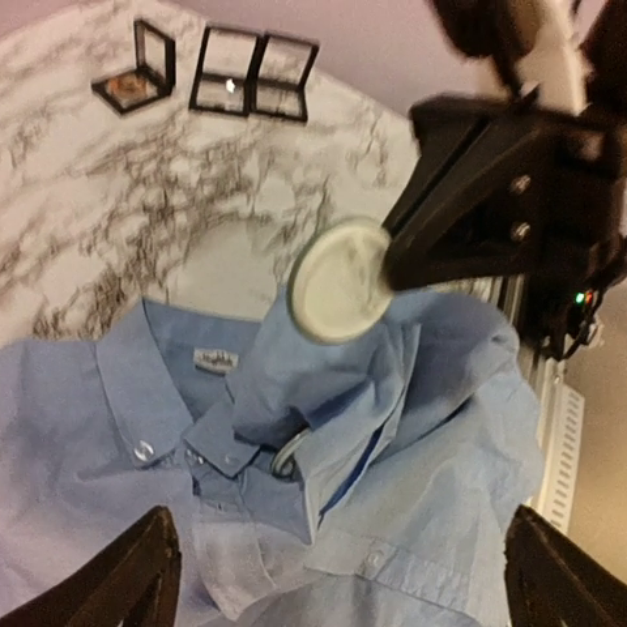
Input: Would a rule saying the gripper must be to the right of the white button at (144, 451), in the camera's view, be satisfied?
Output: Yes
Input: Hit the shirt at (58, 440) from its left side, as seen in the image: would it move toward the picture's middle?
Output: Yes
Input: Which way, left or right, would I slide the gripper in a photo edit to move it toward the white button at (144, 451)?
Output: Left
